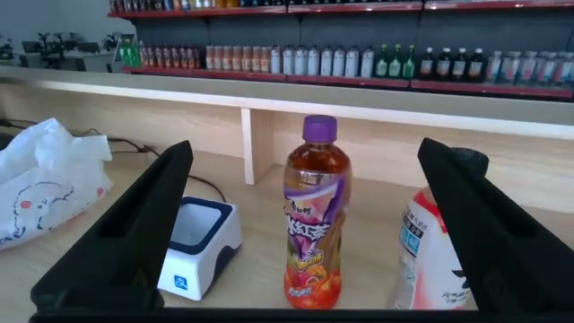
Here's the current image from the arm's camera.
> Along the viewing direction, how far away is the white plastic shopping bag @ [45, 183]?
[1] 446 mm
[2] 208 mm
[1]
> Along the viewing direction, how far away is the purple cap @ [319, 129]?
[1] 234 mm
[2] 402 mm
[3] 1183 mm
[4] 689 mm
[1]
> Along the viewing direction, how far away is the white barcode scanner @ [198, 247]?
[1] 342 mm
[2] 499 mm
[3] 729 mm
[1]
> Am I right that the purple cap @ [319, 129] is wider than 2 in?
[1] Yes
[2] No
[2]
